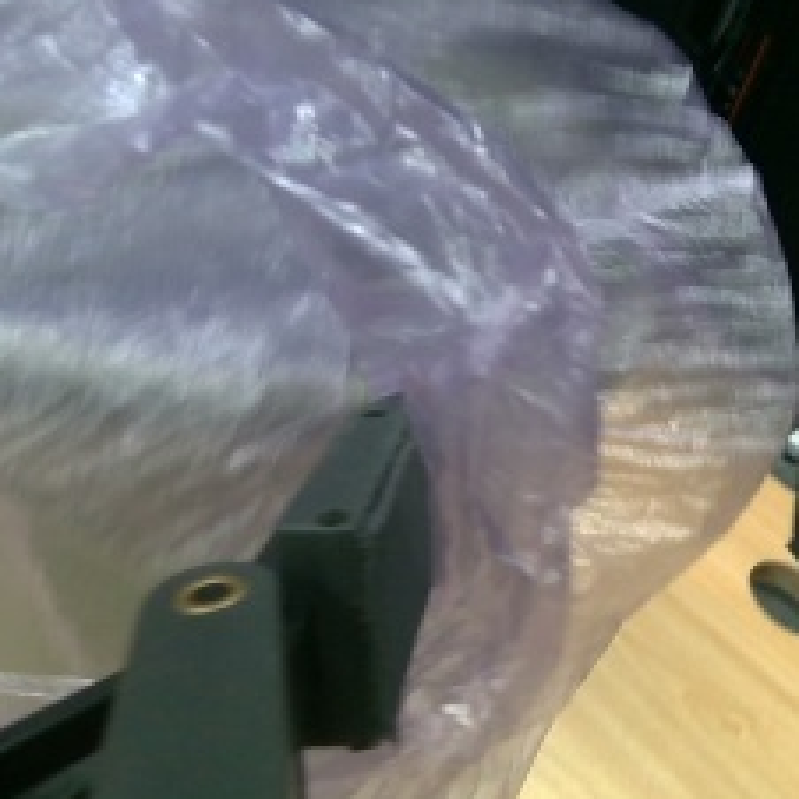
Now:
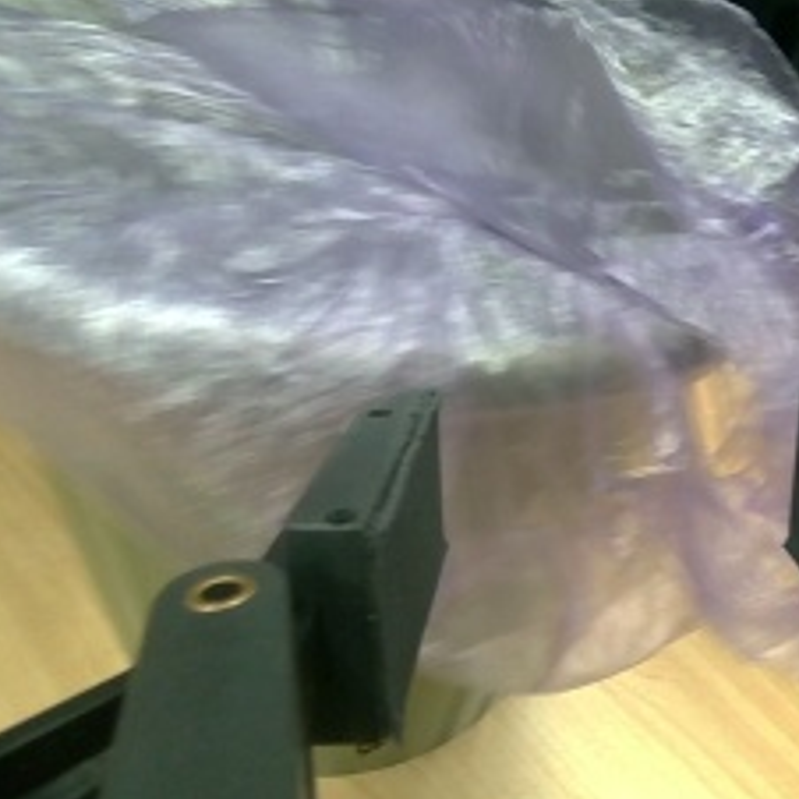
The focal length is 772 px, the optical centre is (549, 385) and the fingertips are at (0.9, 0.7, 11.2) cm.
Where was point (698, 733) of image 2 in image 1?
[585, 776]
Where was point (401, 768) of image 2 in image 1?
out of view
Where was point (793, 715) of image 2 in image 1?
[681, 754]
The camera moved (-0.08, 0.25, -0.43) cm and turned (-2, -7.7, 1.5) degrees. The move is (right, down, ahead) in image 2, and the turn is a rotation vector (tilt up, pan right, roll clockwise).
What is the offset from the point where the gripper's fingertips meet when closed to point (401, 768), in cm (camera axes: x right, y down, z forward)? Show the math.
In image 1: out of view, so can't triangulate
Estimated depth ≈ 26.3 cm
Right of the camera ≈ -5.1 cm
Down from the camera ≈ 13.2 cm
From the fingertips = (right, down, depth) - fingertips = (-5.1, 13.2, 26.3) - (0.9, 0.7, 11.2) = (-6.0, 12.5, 15.1) cm
Between the fingers? no
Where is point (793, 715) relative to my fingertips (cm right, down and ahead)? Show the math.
In image 1: (681, 754)
Lens distortion: small, but the shift is too small to rely on once the turn is undone
Estimated depth ≈ 31.3 cm
Right of the camera ≈ 10.0 cm
Down from the camera ≈ 13.5 cm
From the fingertips = (right, down, depth) - fingertips = (10.0, 13.5, 31.3) - (0.9, 0.7, 11.2) = (9.1, 12.8, 20.1) cm
Between the fingers? no
